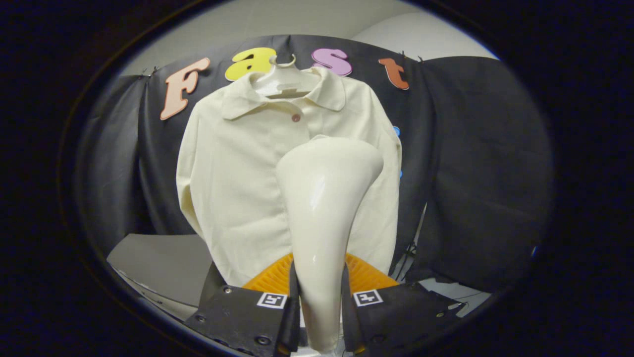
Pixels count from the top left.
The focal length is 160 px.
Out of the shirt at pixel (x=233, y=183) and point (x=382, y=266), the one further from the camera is point (x=382, y=266).
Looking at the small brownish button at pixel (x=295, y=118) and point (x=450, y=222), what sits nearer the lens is the small brownish button at pixel (x=295, y=118).
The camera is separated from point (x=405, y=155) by 75.2cm.
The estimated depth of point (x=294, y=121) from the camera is 24.8cm.
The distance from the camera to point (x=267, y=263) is 25.2cm.
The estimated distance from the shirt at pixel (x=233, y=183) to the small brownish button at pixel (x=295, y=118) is 16.0cm.
